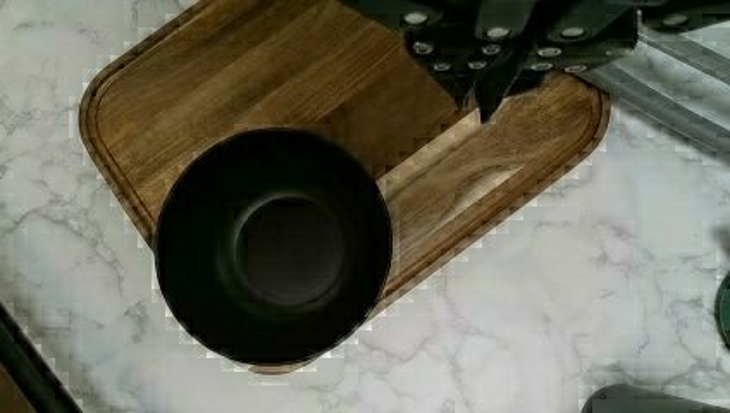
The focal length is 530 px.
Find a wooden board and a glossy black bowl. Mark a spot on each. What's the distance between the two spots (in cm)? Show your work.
Wooden board: at (252, 64), depth ≈ 46.8 cm
Glossy black bowl: at (274, 234), depth ≈ 44.0 cm
Offset across the image ≈ 15.0 cm
Depth offset = 46.8 − 44.0 = 2.8 cm
Straight-line distance = √(offset across the image² + depth offset²) = √(15.0² + 2.8²) = 15.3 cm
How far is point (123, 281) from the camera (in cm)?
45.8
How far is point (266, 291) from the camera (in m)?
0.433
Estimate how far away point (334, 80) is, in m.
0.464
